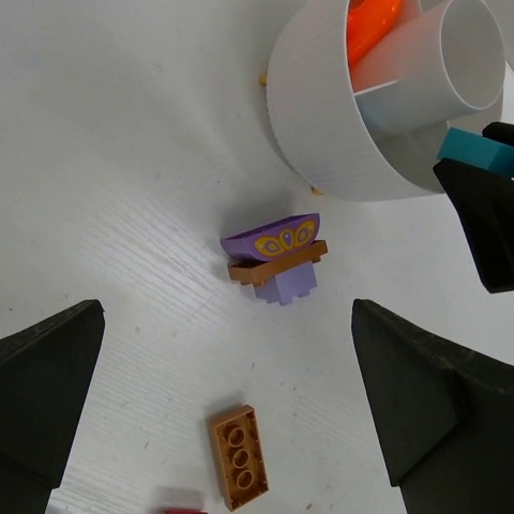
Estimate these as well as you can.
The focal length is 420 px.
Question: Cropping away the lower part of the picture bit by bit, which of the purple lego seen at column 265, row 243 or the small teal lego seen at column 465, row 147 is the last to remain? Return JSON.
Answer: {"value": "the small teal lego"}

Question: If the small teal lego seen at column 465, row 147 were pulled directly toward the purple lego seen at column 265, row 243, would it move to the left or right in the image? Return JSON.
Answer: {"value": "left"}

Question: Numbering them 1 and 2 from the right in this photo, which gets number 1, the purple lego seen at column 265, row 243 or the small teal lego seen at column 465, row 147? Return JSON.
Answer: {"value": "the small teal lego"}

